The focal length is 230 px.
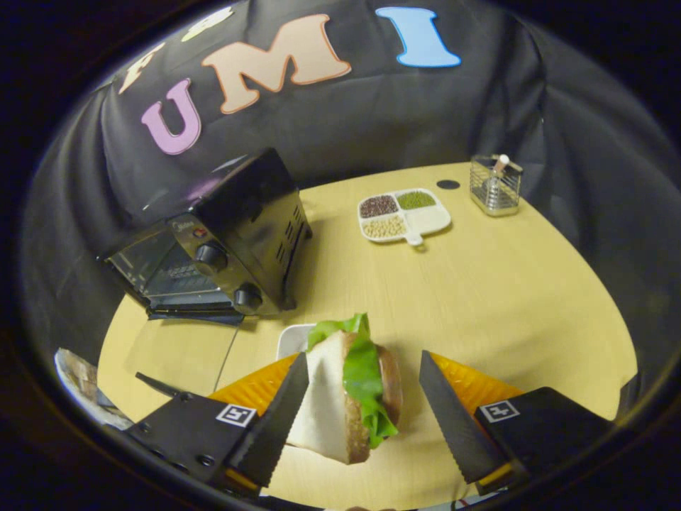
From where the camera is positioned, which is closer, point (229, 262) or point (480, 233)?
point (229, 262)

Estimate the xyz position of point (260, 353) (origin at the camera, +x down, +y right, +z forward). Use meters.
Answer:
(0.145, -0.109, 0.268)

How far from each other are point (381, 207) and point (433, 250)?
6.38 inches

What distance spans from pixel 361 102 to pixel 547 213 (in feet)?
2.749

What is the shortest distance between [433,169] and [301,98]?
1.406 feet

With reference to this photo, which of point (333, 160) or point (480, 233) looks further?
point (333, 160)

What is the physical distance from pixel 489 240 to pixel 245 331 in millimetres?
414

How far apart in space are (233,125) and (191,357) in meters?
0.668

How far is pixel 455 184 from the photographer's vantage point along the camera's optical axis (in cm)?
48.0

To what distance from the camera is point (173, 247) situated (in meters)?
0.442

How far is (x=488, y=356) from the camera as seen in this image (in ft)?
0.650

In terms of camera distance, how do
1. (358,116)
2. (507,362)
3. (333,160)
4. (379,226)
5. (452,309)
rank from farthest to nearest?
(333,160)
(358,116)
(379,226)
(452,309)
(507,362)

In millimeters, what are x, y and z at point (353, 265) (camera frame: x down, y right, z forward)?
(18, 20, 355)

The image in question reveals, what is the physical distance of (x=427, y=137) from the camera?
1.743ft

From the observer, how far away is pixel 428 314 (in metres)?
0.262

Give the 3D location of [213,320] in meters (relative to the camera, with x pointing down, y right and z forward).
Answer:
(0.105, -0.189, 0.292)

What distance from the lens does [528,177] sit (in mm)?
584

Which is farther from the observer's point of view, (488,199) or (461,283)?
(488,199)

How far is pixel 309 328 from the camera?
237 millimetres

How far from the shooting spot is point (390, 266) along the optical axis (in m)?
0.336

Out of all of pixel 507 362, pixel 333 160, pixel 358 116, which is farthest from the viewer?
pixel 333 160

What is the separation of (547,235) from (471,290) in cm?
23.2

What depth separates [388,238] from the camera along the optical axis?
36.9 centimetres
